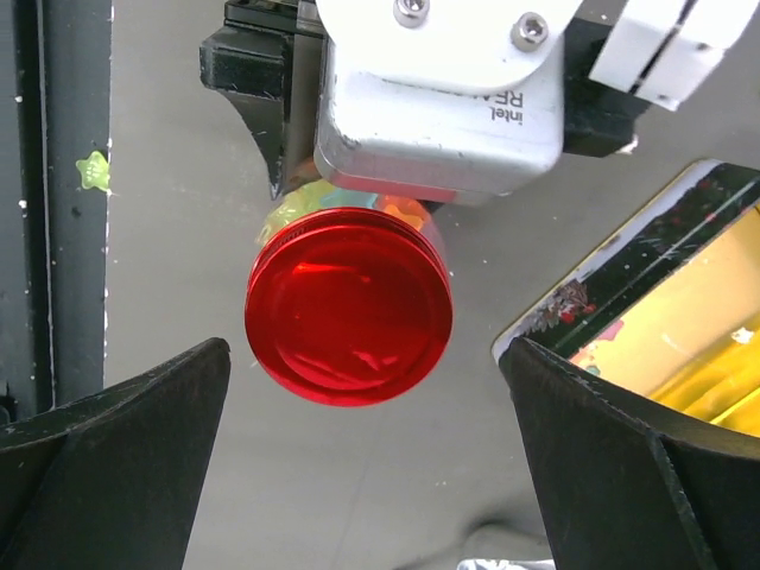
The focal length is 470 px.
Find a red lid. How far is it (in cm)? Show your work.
Position in the image: (349, 315)
Endpoints: (246, 306), (451, 306)
Apparent size = 451 - 246 = 205 px
Actual size ≈ 6.0 cm
Distance = focal length * actual size / apparent size = 470 * 6.0 / 205 = 13.8 cm
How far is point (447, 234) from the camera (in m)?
0.27
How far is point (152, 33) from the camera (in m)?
0.21
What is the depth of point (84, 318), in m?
0.29
